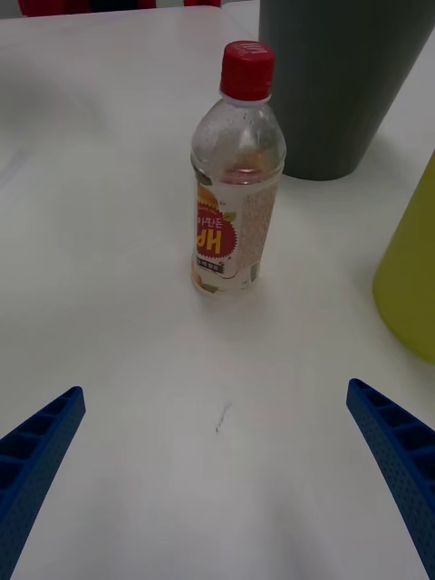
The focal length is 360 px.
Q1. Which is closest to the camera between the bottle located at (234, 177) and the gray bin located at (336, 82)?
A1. bottle

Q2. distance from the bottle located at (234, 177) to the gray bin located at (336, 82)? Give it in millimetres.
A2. 215

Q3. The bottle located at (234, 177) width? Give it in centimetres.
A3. 6.2

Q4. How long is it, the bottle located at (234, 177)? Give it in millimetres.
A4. 193

